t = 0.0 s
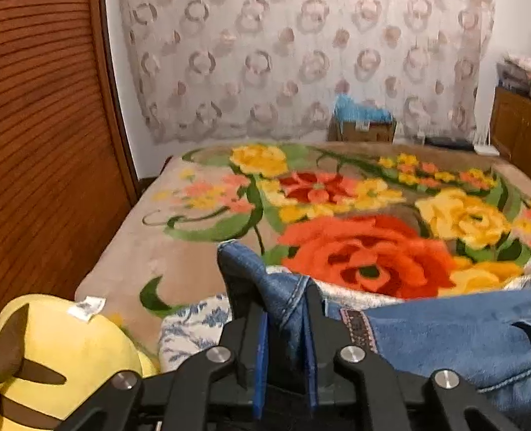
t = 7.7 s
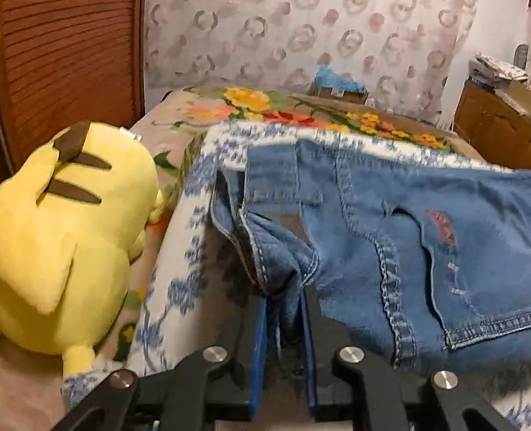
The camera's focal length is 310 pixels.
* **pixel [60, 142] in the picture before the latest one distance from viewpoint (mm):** 600
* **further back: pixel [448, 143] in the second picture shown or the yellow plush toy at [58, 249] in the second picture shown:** pixel [448, 143] in the second picture shown
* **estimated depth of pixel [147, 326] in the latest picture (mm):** 170
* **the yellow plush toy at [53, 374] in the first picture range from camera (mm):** 252
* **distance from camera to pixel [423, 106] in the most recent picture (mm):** 1932
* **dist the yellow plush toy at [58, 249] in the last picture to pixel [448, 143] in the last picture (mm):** 1497
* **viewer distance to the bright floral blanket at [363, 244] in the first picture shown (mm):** 701
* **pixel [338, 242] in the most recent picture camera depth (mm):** 180
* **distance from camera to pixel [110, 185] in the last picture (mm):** 426
